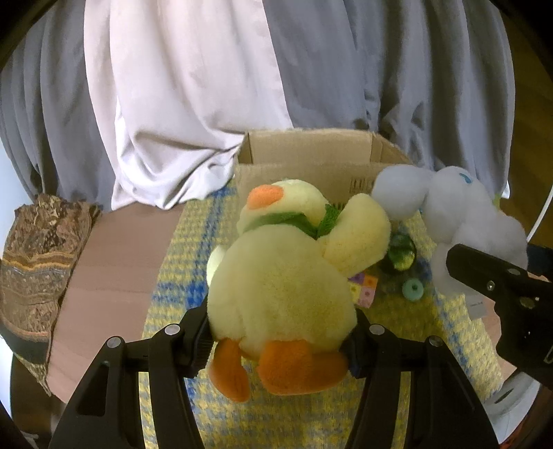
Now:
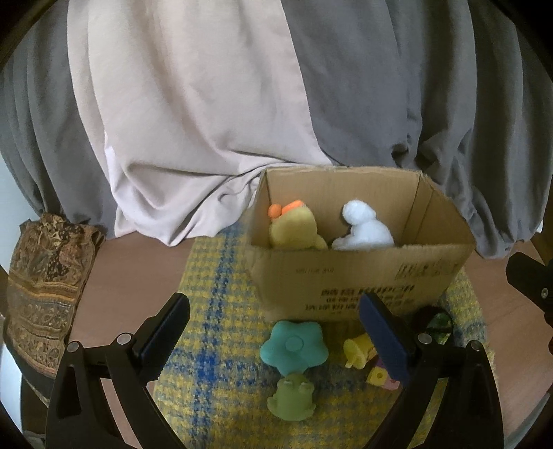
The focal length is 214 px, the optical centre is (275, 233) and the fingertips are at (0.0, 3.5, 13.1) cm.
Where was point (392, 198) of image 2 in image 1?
[351, 154]
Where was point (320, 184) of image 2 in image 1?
[291, 143]
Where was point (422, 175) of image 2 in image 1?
[375, 134]
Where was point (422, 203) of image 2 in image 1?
[376, 156]
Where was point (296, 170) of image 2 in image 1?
[272, 132]
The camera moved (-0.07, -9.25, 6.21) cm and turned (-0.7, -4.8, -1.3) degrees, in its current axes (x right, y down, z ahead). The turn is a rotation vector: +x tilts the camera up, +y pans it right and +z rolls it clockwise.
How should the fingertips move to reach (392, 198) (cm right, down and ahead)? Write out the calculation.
In image 1: (351, 154)
Lens distortion: too large to triangulate
Depth by eye ≈ 27.3 cm
Right of the camera ≈ 16.8 cm
Down from the camera ≈ -5.0 cm
Offset = (right, down, depth) - fingertips = (16.8, -5.0, 27.3) - (0.0, 3.5, 13.1) = (16.8, -8.5, 14.2) cm
Between the fingers? no
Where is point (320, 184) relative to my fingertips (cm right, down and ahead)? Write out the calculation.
In image 1: (291, 143)
Lens distortion: too large to triangulate
Depth by eye ≈ 27.3 cm
Right of the camera ≈ 6.0 cm
Down from the camera ≈ -6.5 cm
Offset = (right, down, depth) - fingertips = (6.0, -6.5, 27.3) - (0.0, 3.5, 13.1) = (6.0, -10.0, 14.2) cm
Between the fingers? no
